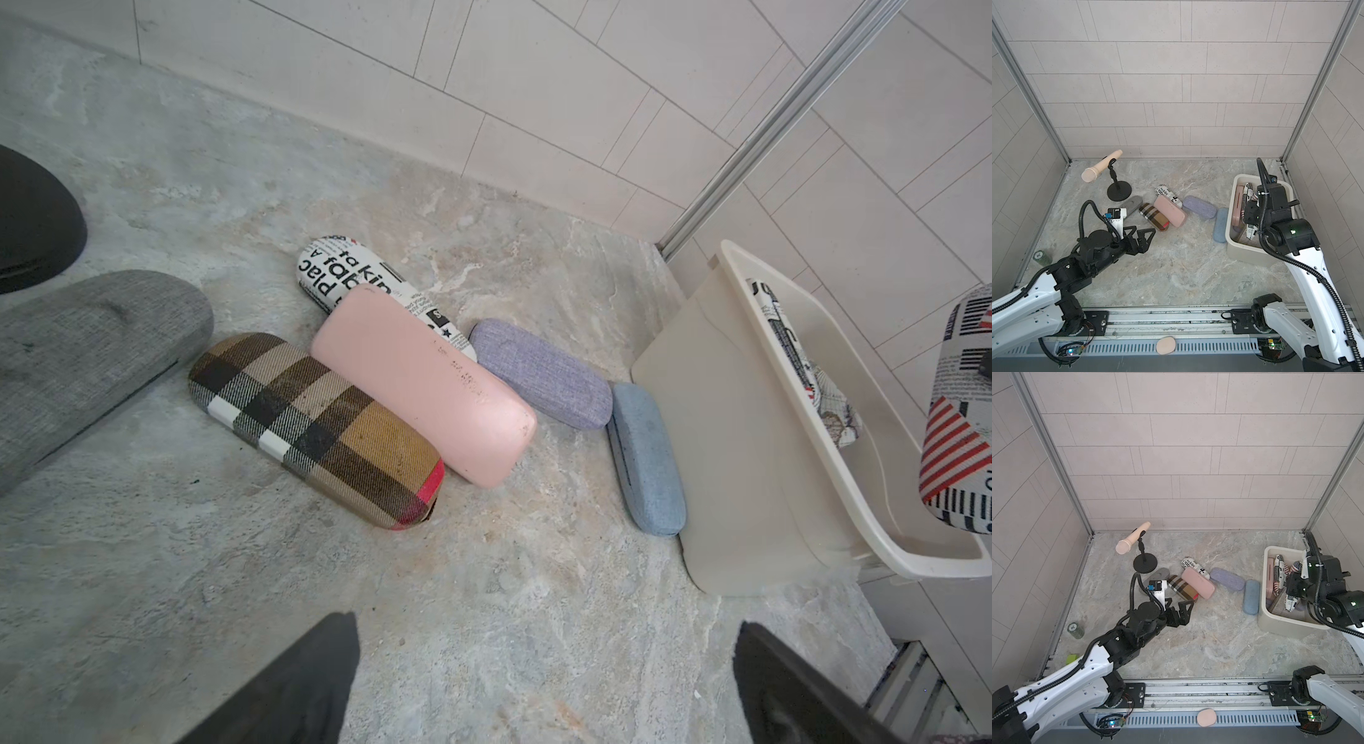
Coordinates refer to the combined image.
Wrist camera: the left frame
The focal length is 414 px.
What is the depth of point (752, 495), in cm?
35.4
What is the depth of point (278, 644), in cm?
21.5
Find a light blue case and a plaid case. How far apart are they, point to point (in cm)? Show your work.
Light blue case: pixel (647, 456), depth: about 40.5 cm
Plaid case: pixel (314, 427), depth: about 25.1 cm
Gap across the image: about 23.9 cm
Depth gap = 40.5 - 25.1 = 15.4 cm
Straight-line distance = sqrt(gap across the image^2 + depth gap^2) = sqrt(23.9^2 + 15.4^2) = 28.4 cm
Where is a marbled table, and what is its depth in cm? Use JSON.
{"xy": [552, 578], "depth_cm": 31.9}
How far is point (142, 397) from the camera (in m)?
0.240
